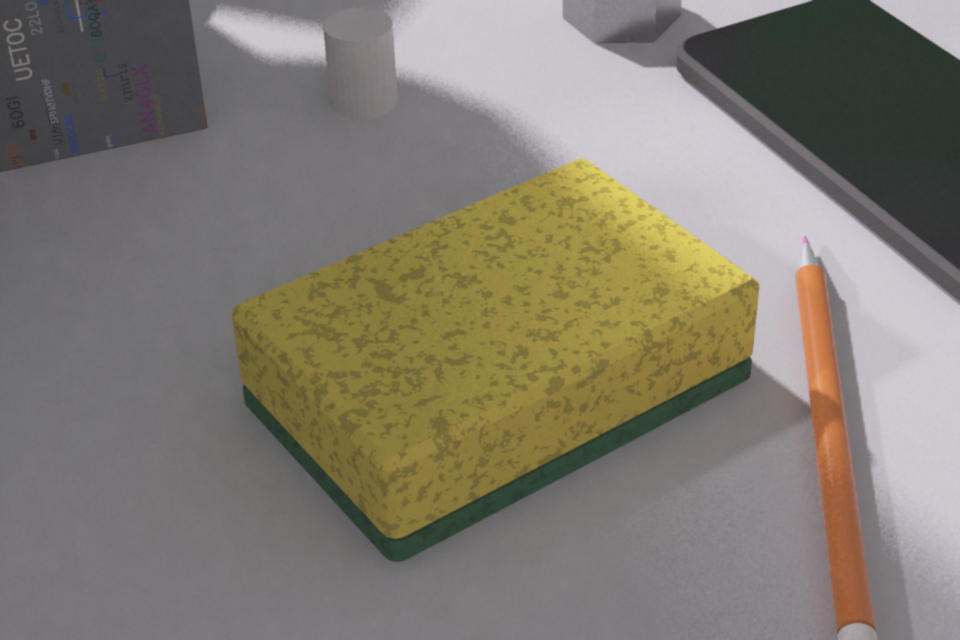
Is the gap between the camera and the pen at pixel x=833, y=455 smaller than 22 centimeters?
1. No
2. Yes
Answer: 1
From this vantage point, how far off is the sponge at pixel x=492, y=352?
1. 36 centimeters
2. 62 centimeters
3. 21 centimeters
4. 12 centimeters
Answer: 1
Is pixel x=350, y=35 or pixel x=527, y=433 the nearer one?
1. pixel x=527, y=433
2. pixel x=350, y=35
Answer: 1
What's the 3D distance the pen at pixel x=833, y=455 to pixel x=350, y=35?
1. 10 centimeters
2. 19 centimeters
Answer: 2
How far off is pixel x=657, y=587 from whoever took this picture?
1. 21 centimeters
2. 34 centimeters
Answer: 2
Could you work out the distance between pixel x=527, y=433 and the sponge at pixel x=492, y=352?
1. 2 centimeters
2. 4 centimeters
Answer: 1
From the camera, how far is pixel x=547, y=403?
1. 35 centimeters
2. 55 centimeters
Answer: 1
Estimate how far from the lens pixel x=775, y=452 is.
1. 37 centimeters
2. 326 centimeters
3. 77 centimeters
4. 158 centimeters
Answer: 1
